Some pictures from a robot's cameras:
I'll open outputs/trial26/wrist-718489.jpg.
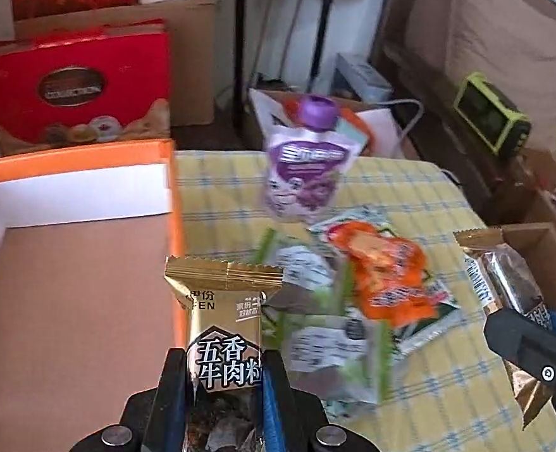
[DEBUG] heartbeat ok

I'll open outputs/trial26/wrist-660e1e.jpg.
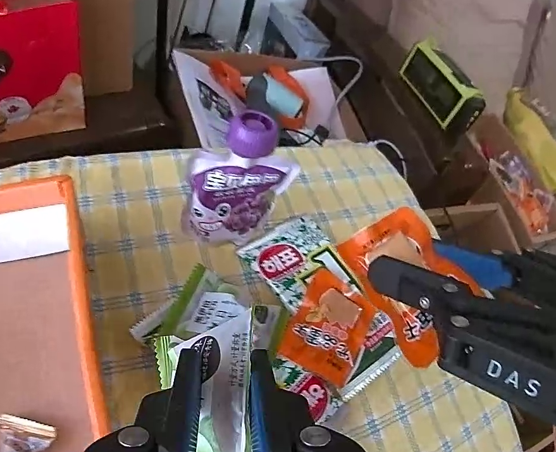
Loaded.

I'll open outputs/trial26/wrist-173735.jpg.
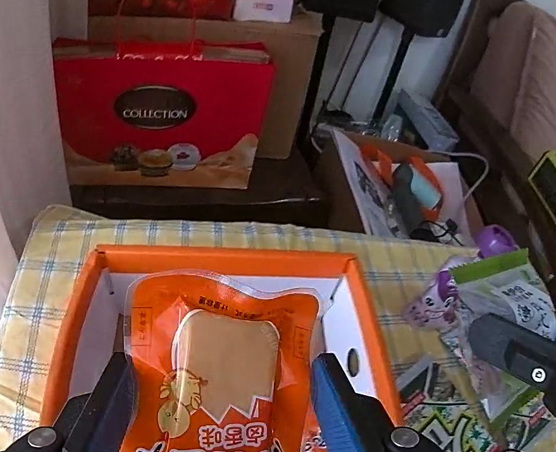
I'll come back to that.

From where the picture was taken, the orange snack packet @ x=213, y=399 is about 96 millimeters away.
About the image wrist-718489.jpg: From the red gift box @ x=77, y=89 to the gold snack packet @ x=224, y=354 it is 590 millimeters.
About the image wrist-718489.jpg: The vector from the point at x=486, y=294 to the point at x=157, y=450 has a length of 139 millimeters.
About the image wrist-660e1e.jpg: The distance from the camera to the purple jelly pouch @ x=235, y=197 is 274 millimeters.
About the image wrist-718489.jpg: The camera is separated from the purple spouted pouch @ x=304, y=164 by 319 millimeters.
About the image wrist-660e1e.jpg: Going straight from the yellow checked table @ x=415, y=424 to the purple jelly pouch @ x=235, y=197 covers 223 millimeters.
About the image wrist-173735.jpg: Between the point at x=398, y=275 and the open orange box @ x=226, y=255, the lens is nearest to the open orange box @ x=226, y=255.
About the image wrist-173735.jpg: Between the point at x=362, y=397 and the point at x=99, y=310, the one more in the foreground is the point at x=362, y=397.
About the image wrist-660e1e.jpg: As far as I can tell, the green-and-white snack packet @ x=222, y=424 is 109 millimeters from the camera.
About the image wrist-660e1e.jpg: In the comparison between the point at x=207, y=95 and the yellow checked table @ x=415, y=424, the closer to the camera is the yellow checked table @ x=415, y=424.
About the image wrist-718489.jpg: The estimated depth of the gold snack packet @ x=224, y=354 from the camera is 105 millimeters.
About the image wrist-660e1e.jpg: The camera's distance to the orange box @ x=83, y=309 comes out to 170 millimeters.
